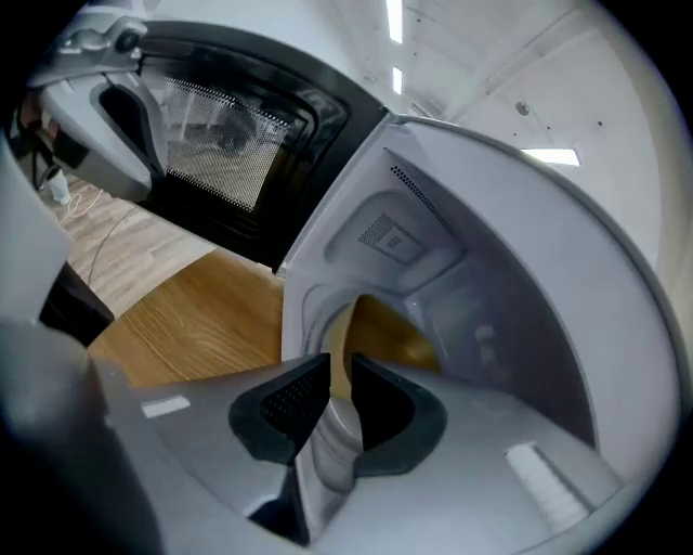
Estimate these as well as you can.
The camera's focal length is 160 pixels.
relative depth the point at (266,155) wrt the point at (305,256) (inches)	-3
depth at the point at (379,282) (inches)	12
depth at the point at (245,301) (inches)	8
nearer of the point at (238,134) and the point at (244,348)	point at (238,134)
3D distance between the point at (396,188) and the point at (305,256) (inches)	5
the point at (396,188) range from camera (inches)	6
